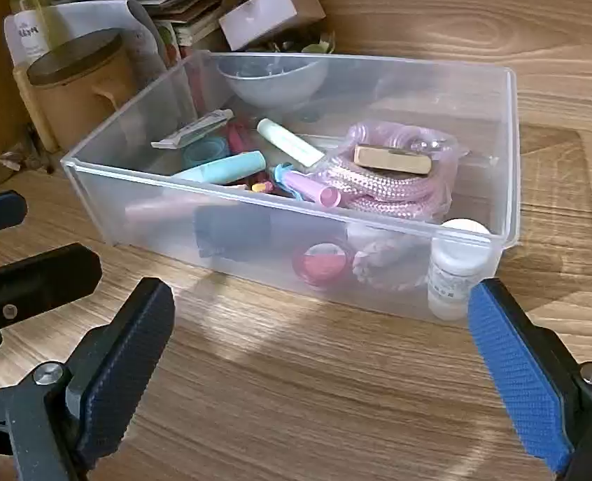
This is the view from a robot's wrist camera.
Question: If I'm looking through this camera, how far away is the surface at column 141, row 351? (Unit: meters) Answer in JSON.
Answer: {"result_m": 0.096}

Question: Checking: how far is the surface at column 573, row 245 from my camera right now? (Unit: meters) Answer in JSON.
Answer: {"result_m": 0.228}

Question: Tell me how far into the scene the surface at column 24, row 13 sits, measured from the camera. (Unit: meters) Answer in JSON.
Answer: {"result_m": 0.292}

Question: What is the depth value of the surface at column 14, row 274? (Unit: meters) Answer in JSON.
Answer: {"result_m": 0.114}

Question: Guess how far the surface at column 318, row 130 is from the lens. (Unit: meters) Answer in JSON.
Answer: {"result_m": 0.345}

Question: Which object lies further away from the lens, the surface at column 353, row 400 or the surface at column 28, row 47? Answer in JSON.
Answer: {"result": "surface at column 28, row 47"}

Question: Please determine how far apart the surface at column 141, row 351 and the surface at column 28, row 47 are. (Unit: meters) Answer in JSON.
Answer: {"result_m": 0.366}

